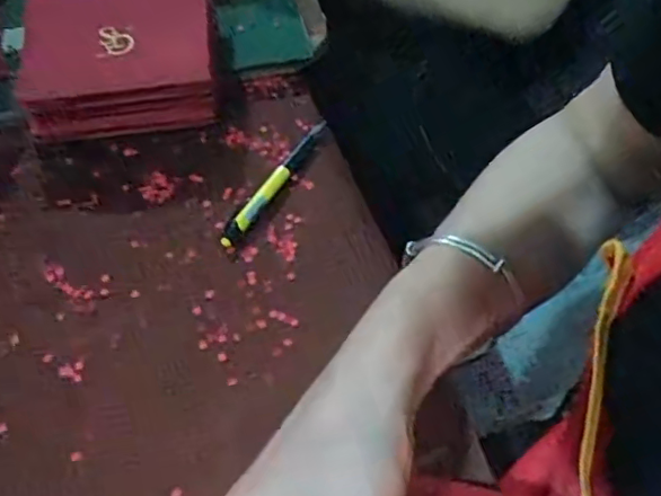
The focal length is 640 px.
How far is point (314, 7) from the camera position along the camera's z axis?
2.082 ft

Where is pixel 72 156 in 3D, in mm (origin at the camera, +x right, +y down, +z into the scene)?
(-193, -69, 483)

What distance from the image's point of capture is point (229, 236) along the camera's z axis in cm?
42.9

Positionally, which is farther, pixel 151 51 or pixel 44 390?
pixel 151 51

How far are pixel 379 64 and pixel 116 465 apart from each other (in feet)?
1.211

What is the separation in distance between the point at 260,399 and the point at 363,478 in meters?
0.157

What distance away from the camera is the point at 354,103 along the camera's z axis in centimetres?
55.2

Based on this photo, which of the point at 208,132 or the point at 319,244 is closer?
the point at 319,244

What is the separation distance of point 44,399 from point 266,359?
0.128m

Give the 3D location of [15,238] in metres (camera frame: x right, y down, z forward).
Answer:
(-0.214, -0.007, 0.438)

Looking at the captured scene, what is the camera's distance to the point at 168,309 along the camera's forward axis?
0.398 metres

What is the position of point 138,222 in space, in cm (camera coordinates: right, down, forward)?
(-13.2, -1.7, 44.3)

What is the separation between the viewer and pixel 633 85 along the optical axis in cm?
59.3

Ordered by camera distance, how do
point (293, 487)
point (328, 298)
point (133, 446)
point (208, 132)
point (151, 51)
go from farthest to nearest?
1. point (151, 51)
2. point (208, 132)
3. point (328, 298)
4. point (133, 446)
5. point (293, 487)

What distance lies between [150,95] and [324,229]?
0.551 ft

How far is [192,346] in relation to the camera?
0.381m

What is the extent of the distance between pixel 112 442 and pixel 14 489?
0.052 meters

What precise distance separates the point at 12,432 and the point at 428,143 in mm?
400

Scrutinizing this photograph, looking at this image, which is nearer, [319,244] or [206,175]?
[319,244]

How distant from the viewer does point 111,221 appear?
0.445 meters

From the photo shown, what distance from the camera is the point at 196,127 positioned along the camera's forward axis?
0.491 meters

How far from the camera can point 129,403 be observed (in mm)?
362

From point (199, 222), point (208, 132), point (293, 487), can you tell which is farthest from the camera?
point (208, 132)
